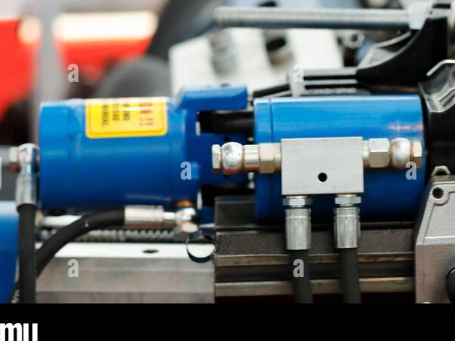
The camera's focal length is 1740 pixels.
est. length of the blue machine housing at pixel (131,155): 0.5 ft.
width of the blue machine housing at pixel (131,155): 0.3 ft.
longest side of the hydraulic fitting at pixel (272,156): 0.5 ft.
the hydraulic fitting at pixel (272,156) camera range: 4.3 ft.
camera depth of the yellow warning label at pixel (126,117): 4.6 ft.
